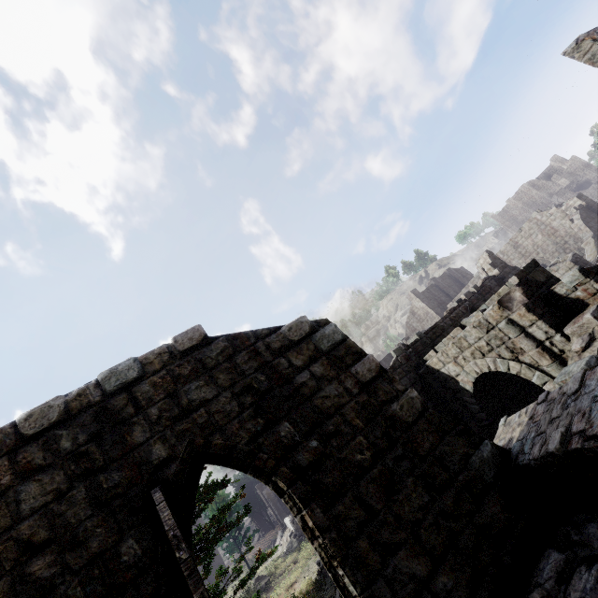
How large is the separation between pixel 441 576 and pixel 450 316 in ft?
41.2

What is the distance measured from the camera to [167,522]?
3402mm

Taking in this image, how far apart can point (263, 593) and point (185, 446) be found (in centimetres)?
2248

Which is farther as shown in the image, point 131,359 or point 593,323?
point 593,323

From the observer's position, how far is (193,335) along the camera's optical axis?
5590 mm

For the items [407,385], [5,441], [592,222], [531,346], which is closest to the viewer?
[5,441]

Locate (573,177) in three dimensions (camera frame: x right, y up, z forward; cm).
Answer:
(6695, 2954, 7300)

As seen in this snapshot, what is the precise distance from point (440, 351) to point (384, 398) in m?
7.01

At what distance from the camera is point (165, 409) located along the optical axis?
486 cm

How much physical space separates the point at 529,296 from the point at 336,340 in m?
6.23

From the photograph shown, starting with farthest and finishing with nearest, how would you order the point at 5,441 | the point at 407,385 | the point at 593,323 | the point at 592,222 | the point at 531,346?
the point at 592,222 → the point at 407,385 → the point at 531,346 → the point at 593,323 → the point at 5,441

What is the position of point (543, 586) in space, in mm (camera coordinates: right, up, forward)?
(3079, -3620, 3768)

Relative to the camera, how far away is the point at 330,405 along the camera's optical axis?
205 inches

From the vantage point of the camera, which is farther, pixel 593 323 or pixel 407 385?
pixel 407 385

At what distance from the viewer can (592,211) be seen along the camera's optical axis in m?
24.4

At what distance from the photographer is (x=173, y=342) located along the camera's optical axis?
5.49 m

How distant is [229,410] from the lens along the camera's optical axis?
4969 mm

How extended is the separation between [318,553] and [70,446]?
3929 mm

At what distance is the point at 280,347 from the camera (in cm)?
575

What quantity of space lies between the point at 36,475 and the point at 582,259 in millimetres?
27155

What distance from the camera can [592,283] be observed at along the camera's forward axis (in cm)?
736

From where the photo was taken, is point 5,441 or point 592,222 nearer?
point 5,441

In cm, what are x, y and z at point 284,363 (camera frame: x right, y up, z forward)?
(-27, -121, 555)
